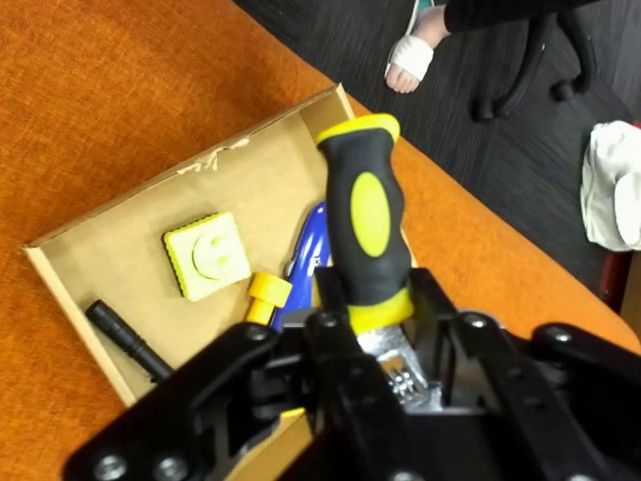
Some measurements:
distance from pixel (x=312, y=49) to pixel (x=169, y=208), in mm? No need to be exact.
About 767 mm apart.
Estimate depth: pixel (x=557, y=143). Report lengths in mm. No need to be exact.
Its depth is about 1494 mm.
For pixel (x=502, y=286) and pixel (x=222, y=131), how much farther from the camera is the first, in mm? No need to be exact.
Estimated 208 mm.
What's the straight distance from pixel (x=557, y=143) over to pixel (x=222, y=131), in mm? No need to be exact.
Straight line: 1361 mm.
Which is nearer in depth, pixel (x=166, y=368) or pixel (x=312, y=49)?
It's pixel (x=166, y=368).
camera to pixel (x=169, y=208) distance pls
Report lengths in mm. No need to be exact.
That's 359 mm.
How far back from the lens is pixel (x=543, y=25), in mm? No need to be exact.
Pixel (x=543, y=25) sits about 1213 mm away.
